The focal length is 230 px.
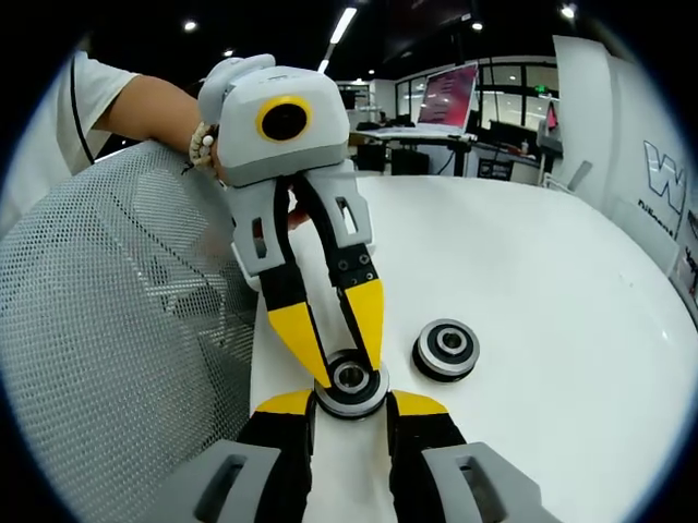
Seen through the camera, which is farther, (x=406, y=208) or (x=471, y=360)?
(x=406, y=208)

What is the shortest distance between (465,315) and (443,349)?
0.060 metres

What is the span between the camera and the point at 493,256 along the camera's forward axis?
0.769ft

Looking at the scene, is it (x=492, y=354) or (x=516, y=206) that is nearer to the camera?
(x=492, y=354)

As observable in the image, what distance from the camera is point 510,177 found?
155.4cm

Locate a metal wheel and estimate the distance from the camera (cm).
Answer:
(351, 378), 12.3 cm

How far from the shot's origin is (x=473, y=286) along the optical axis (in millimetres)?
198

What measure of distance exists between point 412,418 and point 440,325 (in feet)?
0.255

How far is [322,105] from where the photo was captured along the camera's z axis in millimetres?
91

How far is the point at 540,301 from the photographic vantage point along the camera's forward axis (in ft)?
0.575

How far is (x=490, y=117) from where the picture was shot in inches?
87.56

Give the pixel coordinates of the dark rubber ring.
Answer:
(351, 412)

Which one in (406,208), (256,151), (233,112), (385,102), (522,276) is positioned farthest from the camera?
(385,102)

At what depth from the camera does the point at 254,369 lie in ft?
0.464

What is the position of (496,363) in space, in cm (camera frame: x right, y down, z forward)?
(10.4, 6.2, 13.4)

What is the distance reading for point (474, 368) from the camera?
13.4 centimetres

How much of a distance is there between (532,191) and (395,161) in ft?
4.889

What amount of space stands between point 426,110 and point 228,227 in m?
0.746

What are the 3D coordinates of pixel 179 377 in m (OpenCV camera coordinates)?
(-0.122, 0.070, 0.118)
